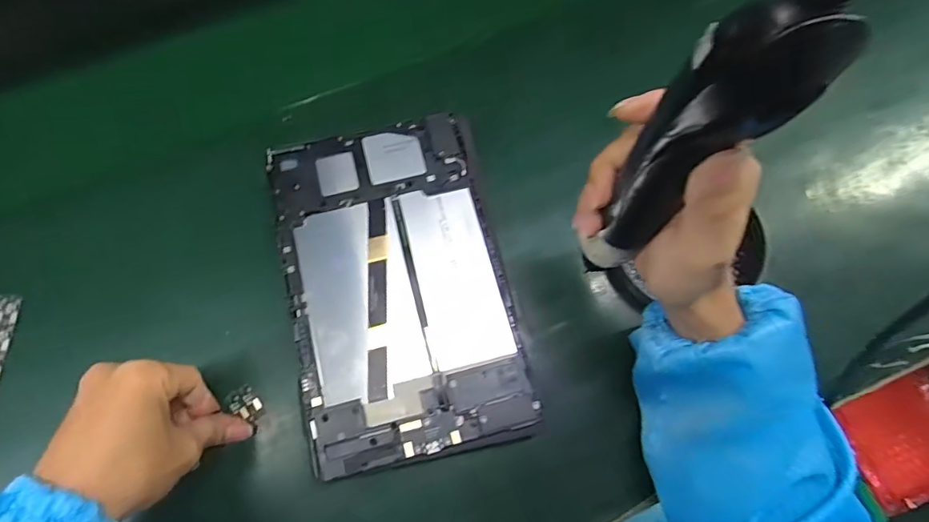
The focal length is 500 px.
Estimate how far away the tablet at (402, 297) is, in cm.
36.0
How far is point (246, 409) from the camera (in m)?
0.350
